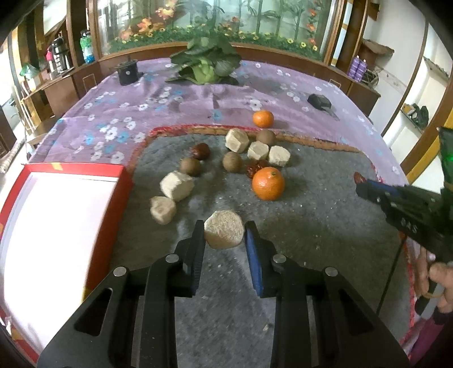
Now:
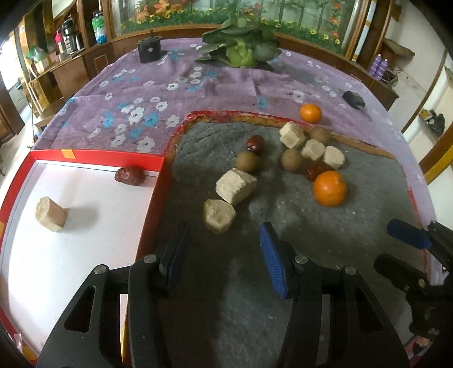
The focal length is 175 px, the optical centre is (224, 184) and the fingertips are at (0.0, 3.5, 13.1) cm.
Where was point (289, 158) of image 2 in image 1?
[227, 159]
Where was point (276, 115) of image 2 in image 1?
[226, 124]
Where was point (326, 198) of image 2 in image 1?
[261, 191]
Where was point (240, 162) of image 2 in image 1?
[182, 166]
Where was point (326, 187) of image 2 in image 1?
[260, 181]
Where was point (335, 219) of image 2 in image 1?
[277, 212]
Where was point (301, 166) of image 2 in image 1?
[240, 165]
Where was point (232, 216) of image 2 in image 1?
[171, 208]
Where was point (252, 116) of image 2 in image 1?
[203, 127]
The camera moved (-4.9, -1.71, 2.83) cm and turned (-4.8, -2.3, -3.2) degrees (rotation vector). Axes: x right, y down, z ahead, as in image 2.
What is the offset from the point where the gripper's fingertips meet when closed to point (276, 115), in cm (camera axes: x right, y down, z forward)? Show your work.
In image 1: (226, 124)
Lens distortion: too large to triangulate
Depth by eye ≈ 21.8 cm
Right of the camera ≈ 7.1 cm
Down from the camera ≈ -9.5 cm
Offset = (right, down, depth) − fingertips = (7.1, -9.5, 21.8) − (0.0, 3.5, 13.1) = (7.1, -13.0, 8.7) cm
Between the fingers? no
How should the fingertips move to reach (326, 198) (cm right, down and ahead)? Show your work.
In image 1: (261, 191)
Lens distortion: too large to triangulate
Depth by eye ≈ 13.8 cm
Right of the camera ≈ 9.2 cm
Down from the camera ≈ 1.2 cm
Offset = (right, down, depth) − fingertips = (9.2, 1.2, 13.8) − (0.0, 3.5, 13.1) = (9.2, -2.3, 0.7) cm
Between the fingers? no
